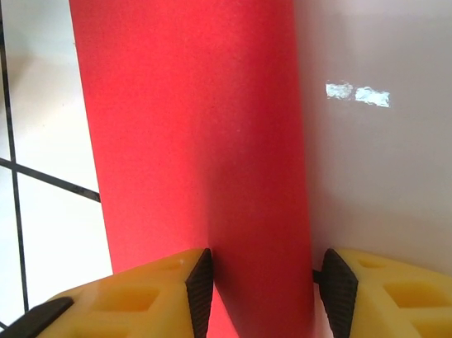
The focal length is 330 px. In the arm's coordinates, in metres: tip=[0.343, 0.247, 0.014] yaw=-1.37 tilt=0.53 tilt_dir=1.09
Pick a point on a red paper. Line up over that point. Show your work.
Red paper: at (184, 24)
Spot straight below the gripper: (271, 263)
Error right in the picture ≈ -0.019 m
Error up in the picture ≈ 0.066 m
Picture right, in the arm's axes = (cos(yaw), sin(yaw)) = (cos(-1.37), sin(-1.37)) = (0.199, -0.980)
Picture up, in the arm's axes = (-sin(yaw), cos(yaw)) = (0.980, 0.199)
Move = error right × picture right + error up × picture up = -0.019 × (0.199, -0.980) + 0.066 × (0.980, 0.199) = (0.061, 0.032) m
Goal = tip + move = (0.343, 0.247) + (0.061, 0.032) = (0.404, 0.279) m
Distance to move = √(0.061² + 0.032²) = 0.069 m
Already lined up (within 0.02 m)? 0.069 ≥ 0.02, so no
